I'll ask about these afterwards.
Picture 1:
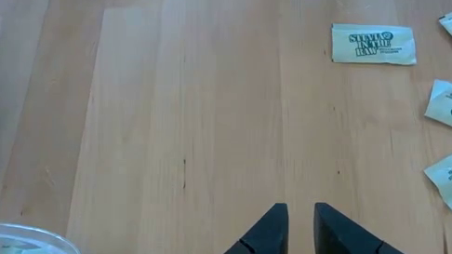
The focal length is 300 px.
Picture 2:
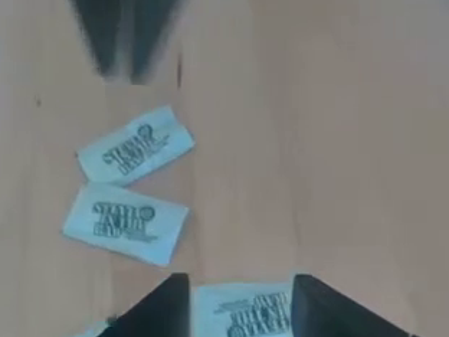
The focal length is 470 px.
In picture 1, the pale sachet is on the right.
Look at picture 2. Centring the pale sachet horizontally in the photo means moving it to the right.
